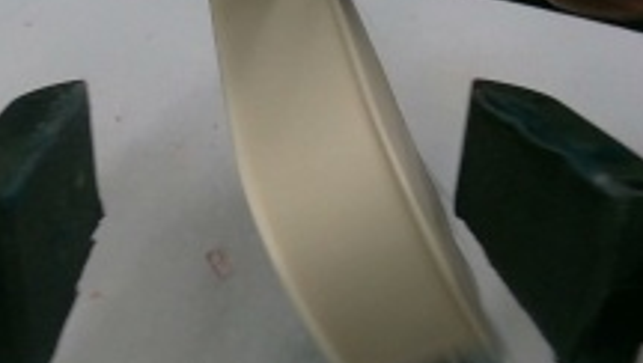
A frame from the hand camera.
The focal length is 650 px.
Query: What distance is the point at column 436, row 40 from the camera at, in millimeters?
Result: Approximately 377 millimeters.
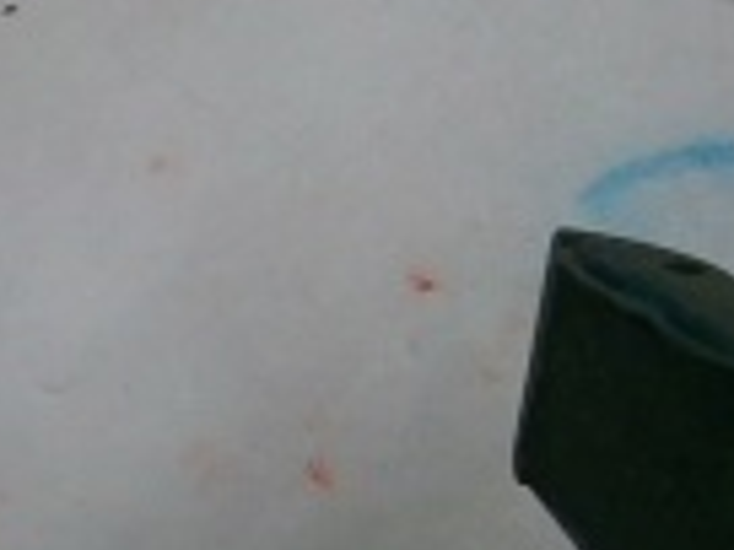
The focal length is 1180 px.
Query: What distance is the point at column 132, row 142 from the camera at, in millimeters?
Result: Approximately 169 millimeters.
